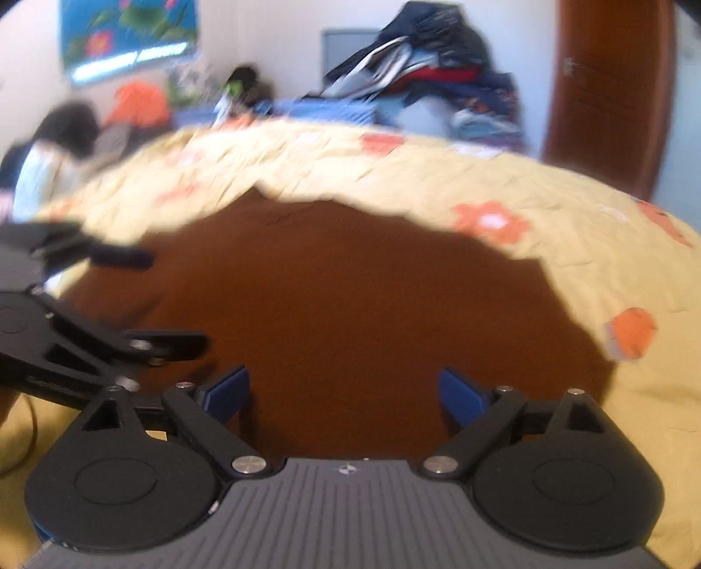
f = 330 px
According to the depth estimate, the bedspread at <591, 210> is 37.0 cm from the camera.
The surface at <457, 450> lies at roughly 6.2 cm from the camera.
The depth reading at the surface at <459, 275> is 25.3 cm.
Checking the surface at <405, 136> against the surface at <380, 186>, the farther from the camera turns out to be the surface at <405, 136>.
